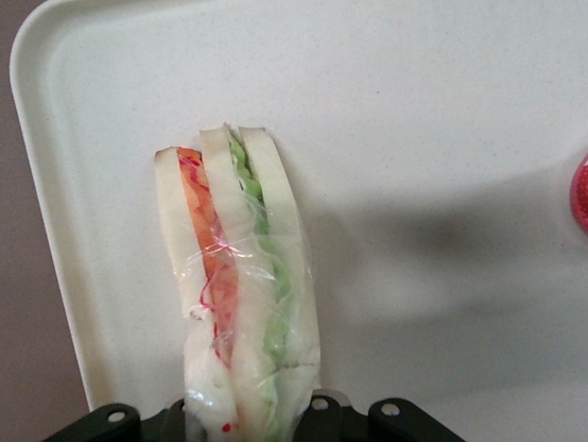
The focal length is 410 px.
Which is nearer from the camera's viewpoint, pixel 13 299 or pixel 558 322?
pixel 558 322

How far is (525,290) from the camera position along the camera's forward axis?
18.1 centimetres

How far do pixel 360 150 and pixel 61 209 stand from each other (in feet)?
0.455

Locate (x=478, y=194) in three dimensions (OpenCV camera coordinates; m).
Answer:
(0.079, -0.011, 0.176)

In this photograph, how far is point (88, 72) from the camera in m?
0.182

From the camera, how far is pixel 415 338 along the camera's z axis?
7.40 inches

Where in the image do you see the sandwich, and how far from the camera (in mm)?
[234,278], 123 mm

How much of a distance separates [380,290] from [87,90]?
159mm

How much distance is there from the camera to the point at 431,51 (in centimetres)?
16.9

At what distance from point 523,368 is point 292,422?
0.434ft

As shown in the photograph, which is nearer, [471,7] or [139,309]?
[471,7]

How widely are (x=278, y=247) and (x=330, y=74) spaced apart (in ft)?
0.279

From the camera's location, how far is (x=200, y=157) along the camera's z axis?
0.155 metres

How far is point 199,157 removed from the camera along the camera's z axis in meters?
0.155

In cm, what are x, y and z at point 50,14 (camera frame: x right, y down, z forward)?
(-10.3, -8.7, 17.2)

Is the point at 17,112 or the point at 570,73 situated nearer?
the point at 570,73

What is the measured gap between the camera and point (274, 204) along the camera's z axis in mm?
140

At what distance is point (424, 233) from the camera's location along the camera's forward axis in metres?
0.180
